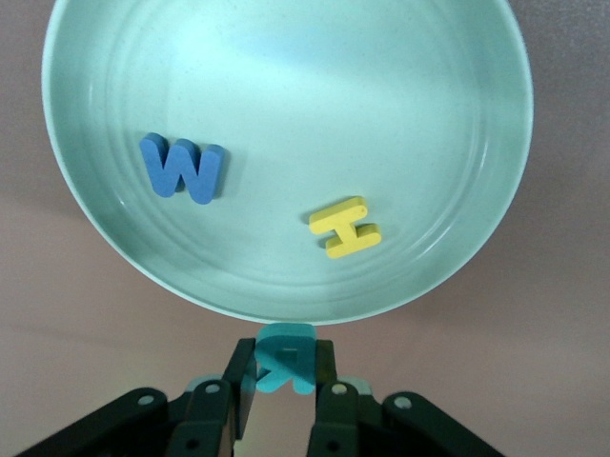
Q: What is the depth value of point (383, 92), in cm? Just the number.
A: 16.0
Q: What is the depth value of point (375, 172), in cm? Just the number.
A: 18.4
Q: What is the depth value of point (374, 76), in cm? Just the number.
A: 15.6
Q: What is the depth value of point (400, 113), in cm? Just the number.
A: 16.5
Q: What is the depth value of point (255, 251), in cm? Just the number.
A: 21.7
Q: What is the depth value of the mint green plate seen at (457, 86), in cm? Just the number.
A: 15.5
